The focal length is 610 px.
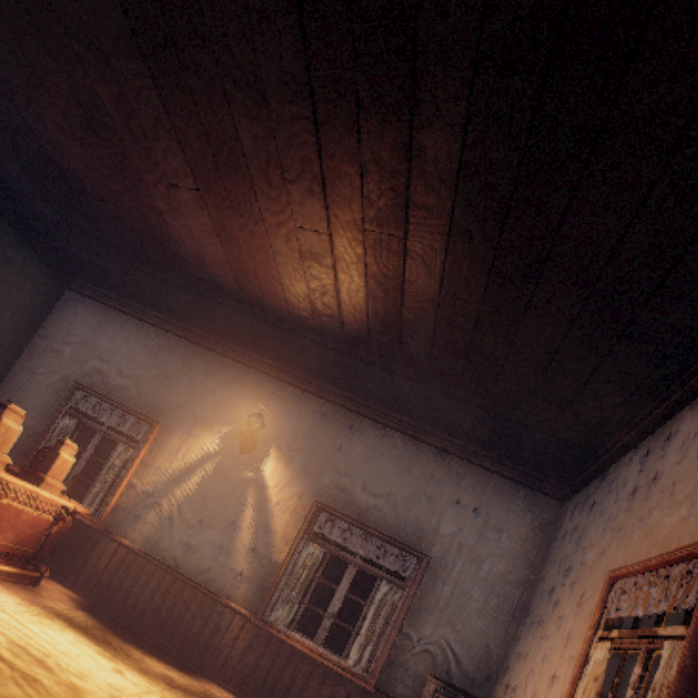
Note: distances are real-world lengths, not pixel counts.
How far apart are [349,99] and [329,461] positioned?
202 inches

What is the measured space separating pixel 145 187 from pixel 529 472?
5.49 metres

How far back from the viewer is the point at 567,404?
5843mm

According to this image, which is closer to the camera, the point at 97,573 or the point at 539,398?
the point at 539,398

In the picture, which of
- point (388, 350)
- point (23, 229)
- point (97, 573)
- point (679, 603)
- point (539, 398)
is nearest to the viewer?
point (679, 603)

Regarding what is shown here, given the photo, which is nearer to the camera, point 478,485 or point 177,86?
point 177,86

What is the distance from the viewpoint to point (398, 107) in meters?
3.66

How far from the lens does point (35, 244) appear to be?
27.3 feet

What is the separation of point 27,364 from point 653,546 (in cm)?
844

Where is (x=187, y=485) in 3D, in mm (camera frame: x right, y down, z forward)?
(-2196, 1843, 7870)

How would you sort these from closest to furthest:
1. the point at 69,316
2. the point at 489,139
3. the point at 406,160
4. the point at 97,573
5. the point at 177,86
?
the point at 489,139 → the point at 406,160 → the point at 177,86 → the point at 97,573 → the point at 69,316

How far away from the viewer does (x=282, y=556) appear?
7.43 m

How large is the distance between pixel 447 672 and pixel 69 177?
6.85 metres

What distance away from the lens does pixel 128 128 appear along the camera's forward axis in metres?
5.02

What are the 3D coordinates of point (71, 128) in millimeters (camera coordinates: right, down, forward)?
(-2558, -2019, 5421)

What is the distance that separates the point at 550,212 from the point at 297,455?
5.04 metres

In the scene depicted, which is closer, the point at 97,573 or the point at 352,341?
the point at 352,341

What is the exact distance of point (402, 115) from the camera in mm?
3698

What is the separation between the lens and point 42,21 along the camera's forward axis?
14.1 ft

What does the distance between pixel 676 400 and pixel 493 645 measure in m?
3.79

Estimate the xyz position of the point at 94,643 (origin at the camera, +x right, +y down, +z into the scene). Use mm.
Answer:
(-2419, 2793, 5327)

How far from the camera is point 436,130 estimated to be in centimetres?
369

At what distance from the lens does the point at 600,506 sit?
5.79 m
